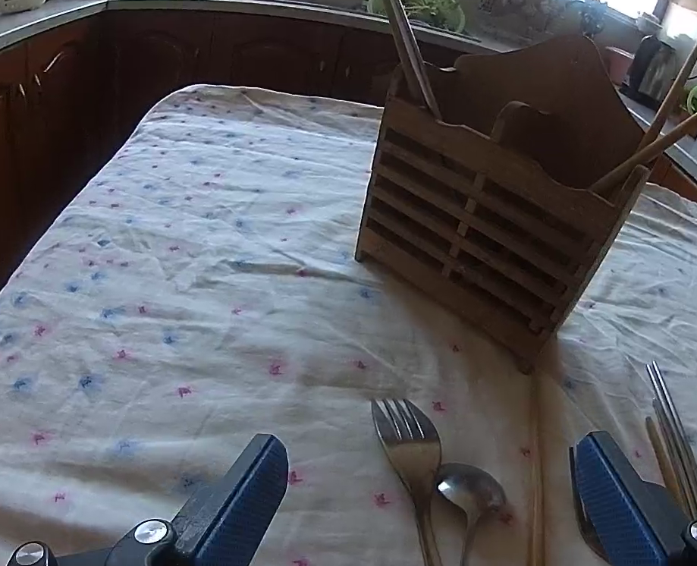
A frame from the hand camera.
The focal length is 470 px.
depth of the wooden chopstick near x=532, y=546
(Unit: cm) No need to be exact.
Approximately 17 cm.
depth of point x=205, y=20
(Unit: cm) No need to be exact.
Approximately 107 cm.
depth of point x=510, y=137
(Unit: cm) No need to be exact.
Approximately 22 cm.
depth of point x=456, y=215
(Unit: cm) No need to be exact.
Approximately 25 cm.
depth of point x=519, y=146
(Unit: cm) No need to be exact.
Approximately 23 cm.
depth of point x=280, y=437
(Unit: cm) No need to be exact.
Approximately 20 cm.
